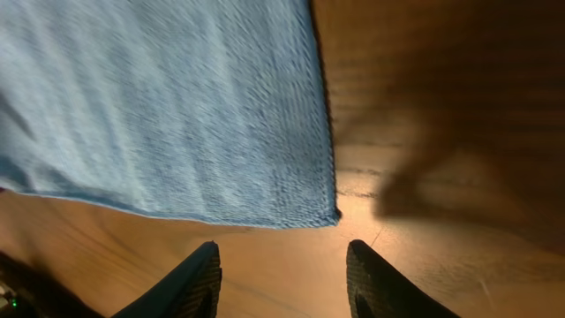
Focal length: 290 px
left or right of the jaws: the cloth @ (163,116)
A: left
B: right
A
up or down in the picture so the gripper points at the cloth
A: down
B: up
B
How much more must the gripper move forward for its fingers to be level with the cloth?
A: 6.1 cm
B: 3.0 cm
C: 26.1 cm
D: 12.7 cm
A
